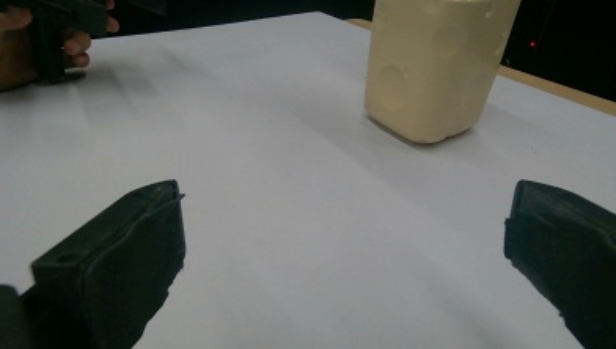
At what distance from the camera does the cup at 439,55 appear, in centimetres? 22.3 centimeters from the camera.
Estimate the camera's range to the surface at 212,52. Measure in centimetres. 44.1 centimeters or so.
Estimate how far from the lens the surface at 11,110 is. Measure in centimetres. The surface at 11,110 sits about 30.7 centimeters away.
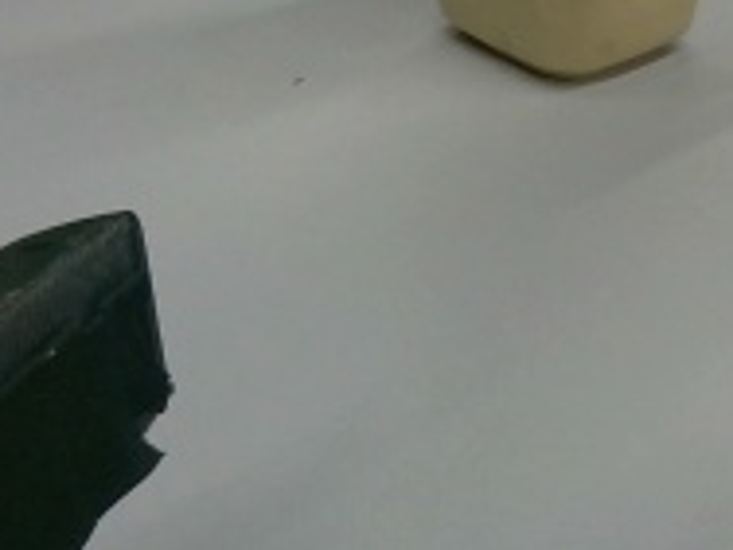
At what distance from the camera does the surface at 426,442 appear, in centimetres? 17.0 centimeters from the camera.
Estimate the camera's range to the surface at 298,83. Measure in centimetres. 30.4 centimeters or so.
Estimate how far from the lens the surface at 103,329 is. Measure in centimetres. The surface at 103,329 sits about 8.3 centimeters away.
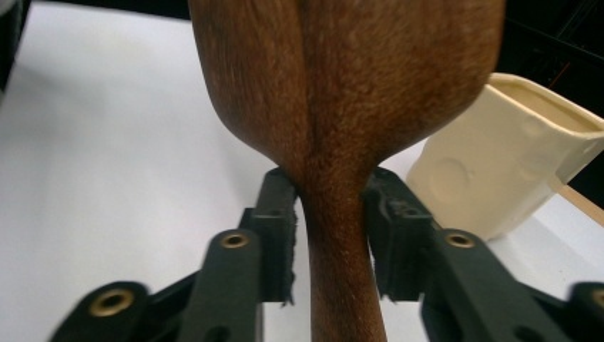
At what distance from the camera does the cup at 499,164 appear, in centimetres? 19.7 centimeters from the camera.
Estimate the camera's range to the surface at 37,217. Measure in centimetres. 16.7 centimeters or so.
Estimate how far from the lens the surface at 30,221 is. Measure in centimetres. The surface at 30,221 sits about 16.4 centimeters away.
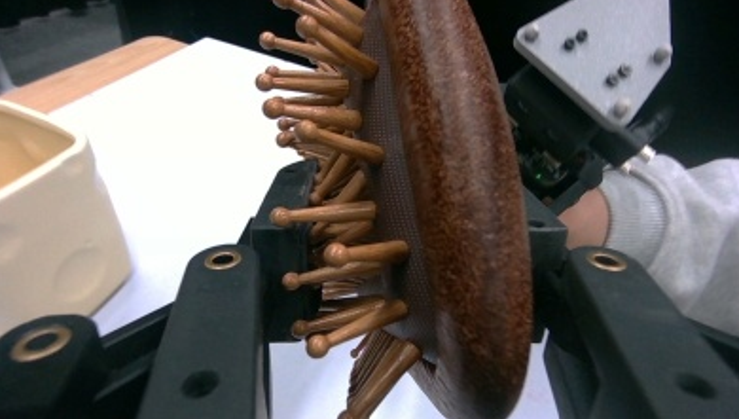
At what distance from the camera does the brown wooden hairbrush at 453,201 appear, in centimetres? 6.2 centimeters from the camera.
Estimate the camera's range to the surface at 205,55. Measure in centimetres. 53.1 centimeters or so.
Estimate how far from the lens the surface at 472,262 is. Measure in centimetres. The surface at 472,262 sits about 6.2 centimeters away.
